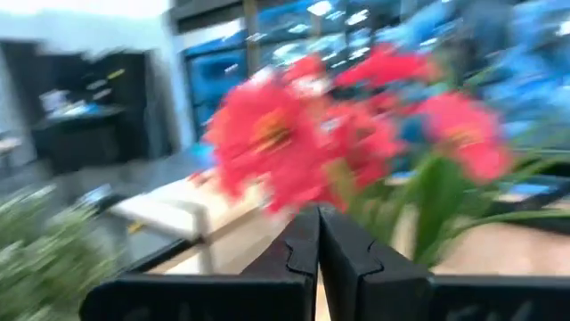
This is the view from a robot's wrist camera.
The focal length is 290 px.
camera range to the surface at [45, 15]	3.3 m.
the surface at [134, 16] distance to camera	3.9 m.
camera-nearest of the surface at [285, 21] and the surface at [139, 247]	The surface at [139, 247].
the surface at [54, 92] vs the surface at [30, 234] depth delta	2.2 m.
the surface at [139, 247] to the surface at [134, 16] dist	4.4 m.
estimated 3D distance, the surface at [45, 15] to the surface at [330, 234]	4.6 m.
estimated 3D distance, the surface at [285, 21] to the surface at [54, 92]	2.5 m.
